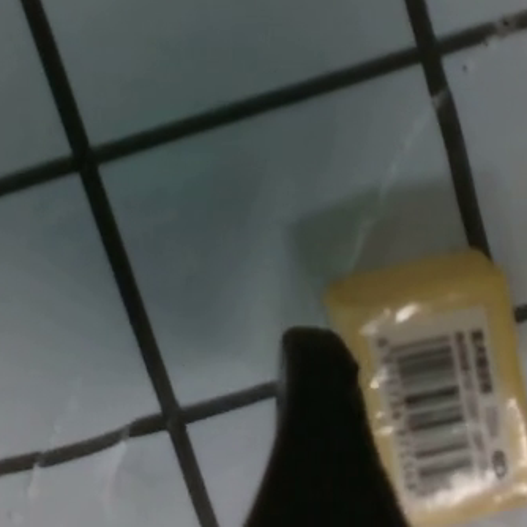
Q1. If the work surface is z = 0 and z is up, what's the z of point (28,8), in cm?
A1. 0 centimetres

